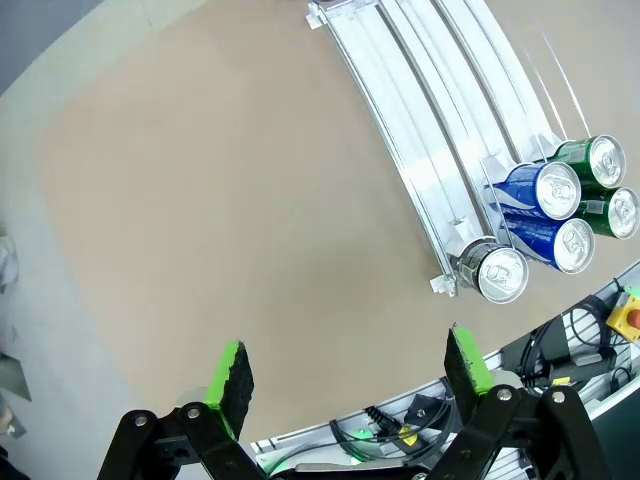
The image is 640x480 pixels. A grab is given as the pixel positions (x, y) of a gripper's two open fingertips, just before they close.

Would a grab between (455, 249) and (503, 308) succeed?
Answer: Yes

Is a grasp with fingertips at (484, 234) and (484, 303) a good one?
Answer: Yes

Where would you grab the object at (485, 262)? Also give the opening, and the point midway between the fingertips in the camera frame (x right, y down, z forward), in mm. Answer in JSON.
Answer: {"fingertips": [[476, 303], [507, 235]], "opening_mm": 74, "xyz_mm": [169, 26, 327]}

